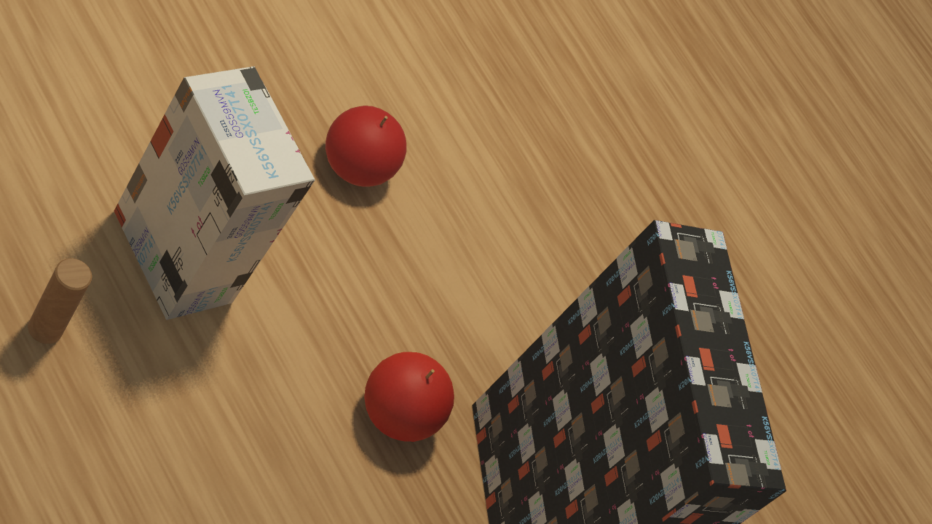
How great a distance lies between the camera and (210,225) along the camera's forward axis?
111.9 centimetres

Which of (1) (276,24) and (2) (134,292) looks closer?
(2) (134,292)

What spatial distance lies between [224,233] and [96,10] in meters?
0.308

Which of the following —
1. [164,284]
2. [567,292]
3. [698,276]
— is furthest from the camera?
[567,292]

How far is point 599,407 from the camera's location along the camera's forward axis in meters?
1.113

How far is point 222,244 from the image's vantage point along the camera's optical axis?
112.9 centimetres

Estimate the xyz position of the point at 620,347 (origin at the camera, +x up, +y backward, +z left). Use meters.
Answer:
(-0.057, -1.099, -0.103)

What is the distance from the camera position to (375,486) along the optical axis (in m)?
1.205

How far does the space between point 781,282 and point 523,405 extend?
407mm

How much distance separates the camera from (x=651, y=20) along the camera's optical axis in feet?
5.371

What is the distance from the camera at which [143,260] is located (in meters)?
1.208

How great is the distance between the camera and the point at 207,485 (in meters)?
1.144

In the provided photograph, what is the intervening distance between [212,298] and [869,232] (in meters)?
0.712

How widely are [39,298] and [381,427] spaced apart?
261mm

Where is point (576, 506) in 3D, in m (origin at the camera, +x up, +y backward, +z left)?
(-0.166, -1.122, -0.075)

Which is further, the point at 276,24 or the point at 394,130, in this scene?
the point at 276,24

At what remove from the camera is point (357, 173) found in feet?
4.308
